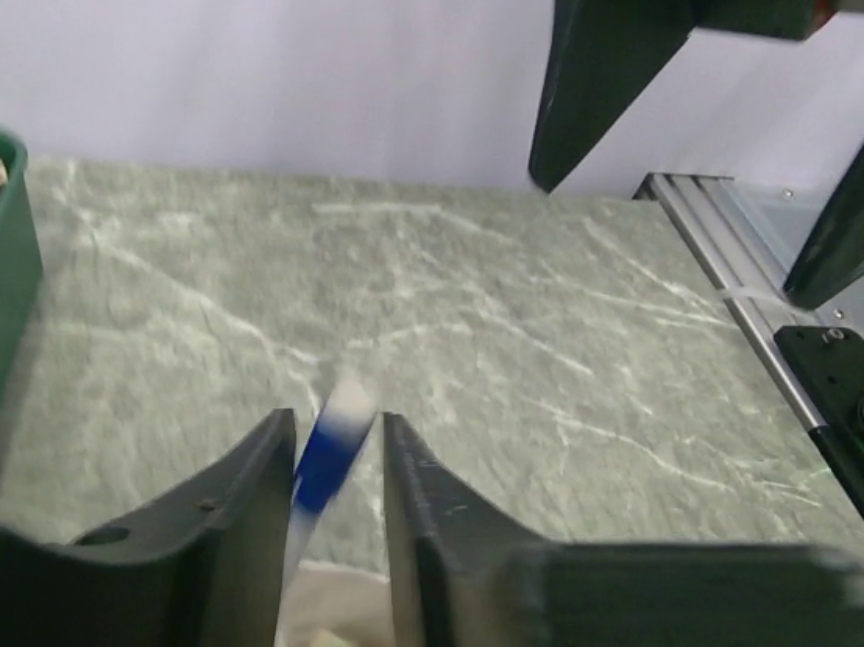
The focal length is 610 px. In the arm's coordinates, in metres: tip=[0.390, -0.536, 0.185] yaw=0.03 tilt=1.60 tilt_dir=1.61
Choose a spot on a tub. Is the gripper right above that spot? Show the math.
Tub: at (318, 599)
Where the gripper would land: (338, 425)
Gap right in the picture: about 0.000 m
Gap up in the picture: about -0.018 m
Picture right, in the arm's axes = (cos(yaw), sin(yaw)) = (cos(0.03), sin(0.03)) = (1.000, 0.030)
Picture up, in the arm's axes = (-sin(yaw), cos(yaw)) = (-0.030, 1.000)
Move = gap right * picture right + gap up * picture up = 0.000 * (1.000, 0.030) + (-0.018) * (-0.030, 1.000) = (0.001, -0.018) m
Target = tip + move = (0.390, -0.536) + (0.001, -0.018) = (0.391, -0.554) m
Distance to move = sqrt(0.001^2 + (-0.018)^2) = 0.018 m
Lined up (within 0.02 m)? 0.018 < 0.02, so yes
